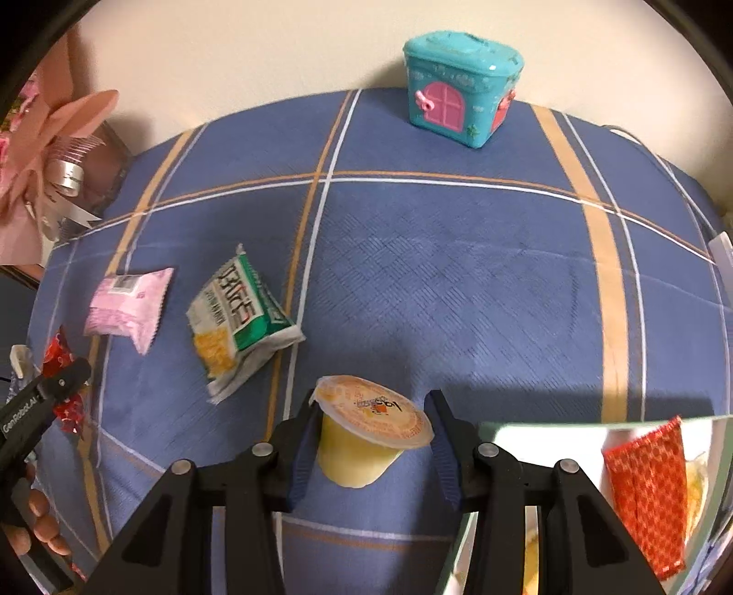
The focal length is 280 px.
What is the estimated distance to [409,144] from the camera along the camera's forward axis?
189 mm

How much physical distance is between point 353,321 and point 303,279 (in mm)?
41

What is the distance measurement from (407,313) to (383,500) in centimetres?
10.2

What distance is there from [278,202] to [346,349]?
11.9 centimetres

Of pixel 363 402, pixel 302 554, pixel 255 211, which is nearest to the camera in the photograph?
pixel 363 402

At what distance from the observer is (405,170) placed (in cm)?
18.0

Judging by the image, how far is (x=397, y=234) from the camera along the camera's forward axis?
16.5 centimetres

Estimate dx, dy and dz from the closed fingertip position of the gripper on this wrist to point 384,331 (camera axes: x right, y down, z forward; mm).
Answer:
(6, -32, 21)

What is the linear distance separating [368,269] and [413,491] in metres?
0.126

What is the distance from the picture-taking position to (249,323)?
0.133 meters

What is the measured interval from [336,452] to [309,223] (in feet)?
0.462

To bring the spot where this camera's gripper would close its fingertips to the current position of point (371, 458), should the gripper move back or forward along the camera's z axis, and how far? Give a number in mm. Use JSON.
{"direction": "back", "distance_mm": 41}

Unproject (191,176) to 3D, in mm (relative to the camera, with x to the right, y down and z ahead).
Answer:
(-181, -148, 214)

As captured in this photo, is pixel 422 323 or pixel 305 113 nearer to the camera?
pixel 422 323

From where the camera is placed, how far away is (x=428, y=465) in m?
0.130

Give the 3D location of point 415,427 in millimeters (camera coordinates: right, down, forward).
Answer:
(15, 36, 92)

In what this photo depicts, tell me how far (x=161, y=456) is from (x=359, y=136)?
0.959 feet

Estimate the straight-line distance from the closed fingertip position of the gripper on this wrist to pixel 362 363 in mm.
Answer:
24

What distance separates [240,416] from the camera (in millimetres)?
147

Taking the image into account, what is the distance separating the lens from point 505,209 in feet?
0.533

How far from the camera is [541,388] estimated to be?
0.432 feet

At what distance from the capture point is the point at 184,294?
6.81 inches

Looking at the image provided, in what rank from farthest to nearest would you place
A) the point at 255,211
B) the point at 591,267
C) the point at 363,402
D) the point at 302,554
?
the point at 255,211 → the point at 591,267 → the point at 302,554 → the point at 363,402

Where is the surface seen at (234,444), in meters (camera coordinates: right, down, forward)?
(-0.081, 0.073, 0.142)

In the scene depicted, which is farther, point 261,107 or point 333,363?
point 261,107

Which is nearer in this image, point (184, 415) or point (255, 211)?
point (184, 415)

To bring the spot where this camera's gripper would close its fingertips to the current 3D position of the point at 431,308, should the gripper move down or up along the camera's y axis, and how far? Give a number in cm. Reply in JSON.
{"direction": "up", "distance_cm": 4.4}
